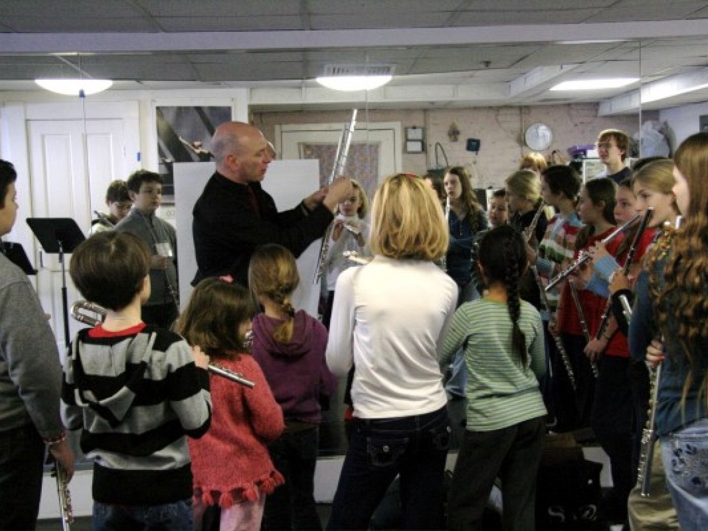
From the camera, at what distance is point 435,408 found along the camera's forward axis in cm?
199

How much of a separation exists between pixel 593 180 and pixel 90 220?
250cm

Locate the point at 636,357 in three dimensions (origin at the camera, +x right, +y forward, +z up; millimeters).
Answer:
(738, 1757, -240)

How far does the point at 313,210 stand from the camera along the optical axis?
250 centimetres

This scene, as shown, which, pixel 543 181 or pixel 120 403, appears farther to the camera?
pixel 543 181

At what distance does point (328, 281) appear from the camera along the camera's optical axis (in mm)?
3232

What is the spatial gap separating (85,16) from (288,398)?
2176mm

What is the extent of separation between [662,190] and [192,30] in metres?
2.43

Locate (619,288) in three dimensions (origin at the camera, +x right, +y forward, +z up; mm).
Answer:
(883, 2234, -77)

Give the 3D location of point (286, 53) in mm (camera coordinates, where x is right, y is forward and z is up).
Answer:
(-351, 3515, 1095)

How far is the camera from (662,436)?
5.04 feet

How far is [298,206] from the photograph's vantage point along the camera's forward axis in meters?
2.69

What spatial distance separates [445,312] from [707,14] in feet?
8.91

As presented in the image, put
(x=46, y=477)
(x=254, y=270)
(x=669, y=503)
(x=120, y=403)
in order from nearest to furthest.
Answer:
(x=120, y=403) → (x=669, y=503) → (x=254, y=270) → (x=46, y=477)

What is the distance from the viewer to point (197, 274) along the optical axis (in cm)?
276

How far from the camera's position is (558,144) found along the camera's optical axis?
3610mm

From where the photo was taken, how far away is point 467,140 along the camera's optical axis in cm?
357

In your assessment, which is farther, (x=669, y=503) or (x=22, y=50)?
(x=22, y=50)

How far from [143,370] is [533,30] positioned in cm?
290

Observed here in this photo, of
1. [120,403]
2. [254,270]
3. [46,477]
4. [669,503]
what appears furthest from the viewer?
[46,477]

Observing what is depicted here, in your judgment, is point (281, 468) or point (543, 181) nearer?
point (281, 468)

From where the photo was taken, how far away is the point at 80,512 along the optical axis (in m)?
3.24

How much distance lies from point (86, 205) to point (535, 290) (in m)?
2.31
